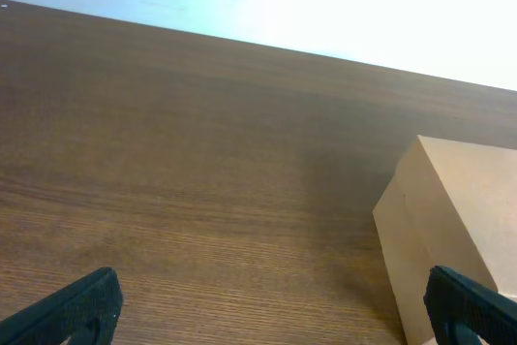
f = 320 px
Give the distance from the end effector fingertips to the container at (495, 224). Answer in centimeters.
16.7 cm
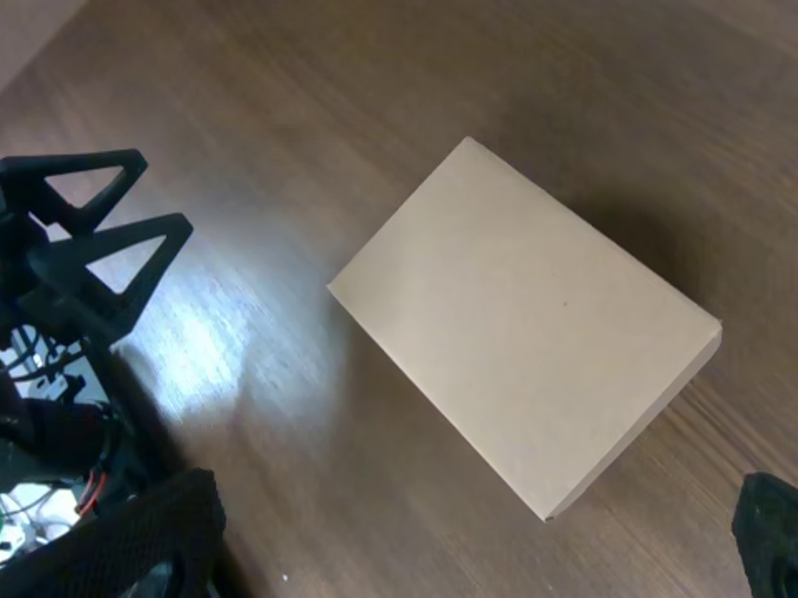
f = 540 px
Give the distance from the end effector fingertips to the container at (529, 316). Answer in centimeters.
21.1 cm
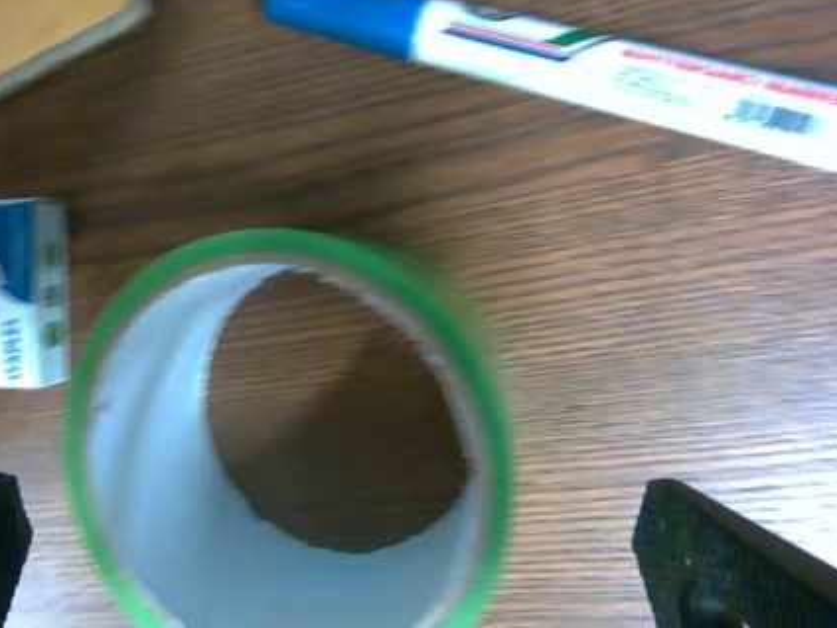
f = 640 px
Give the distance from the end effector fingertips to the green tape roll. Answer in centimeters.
7.7 cm
